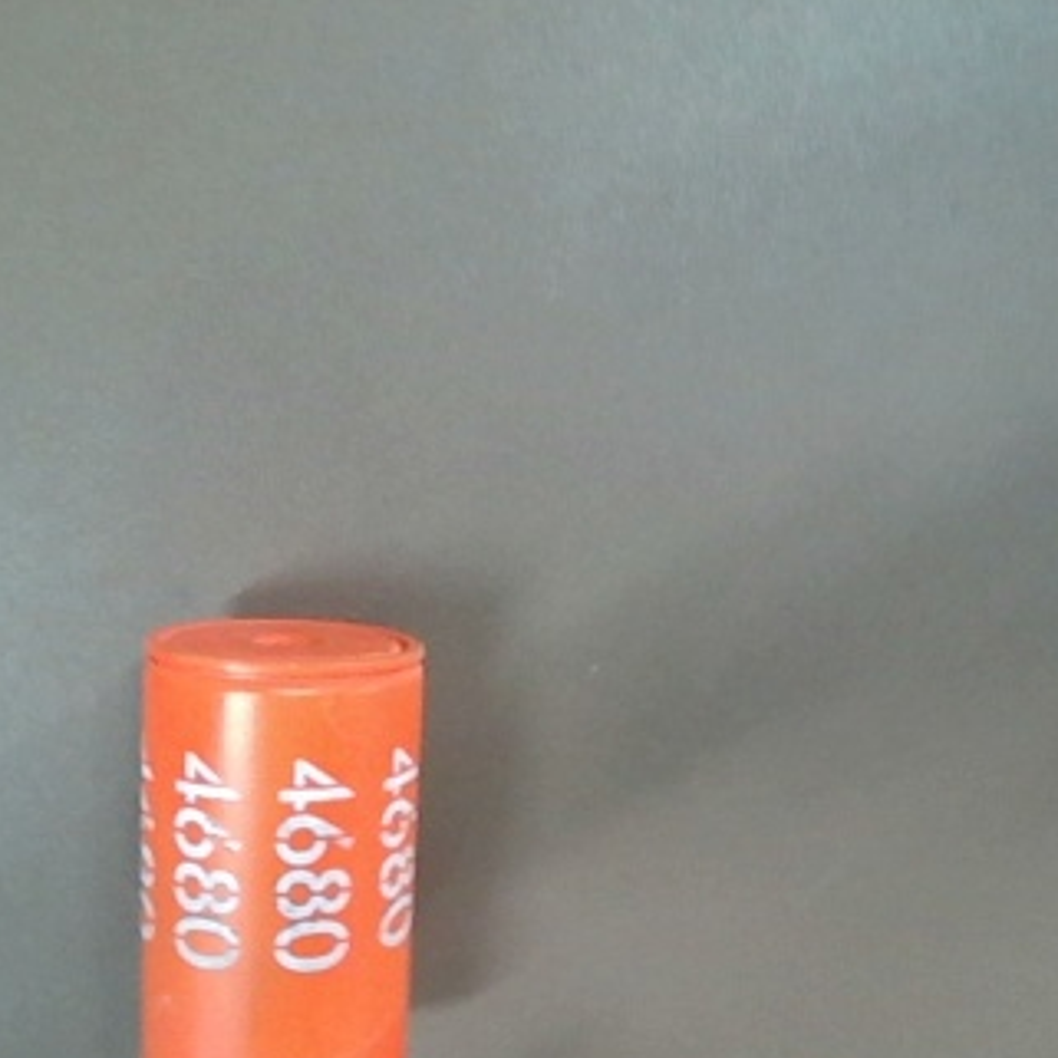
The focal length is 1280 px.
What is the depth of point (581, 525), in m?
0.234
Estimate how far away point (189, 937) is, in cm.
20.5
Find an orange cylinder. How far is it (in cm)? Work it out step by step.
Location: (281, 769)
Edges: (141, 873), (415, 883)
Apparent span = sqrt((415 - 141)^2 + (883 - 873)^2) = 274 px
True span: about 4.5 cm
Depth = focal length * true span / apparent span = 1280 * 4.5 / 274 = 21.0 cm
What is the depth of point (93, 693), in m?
0.233
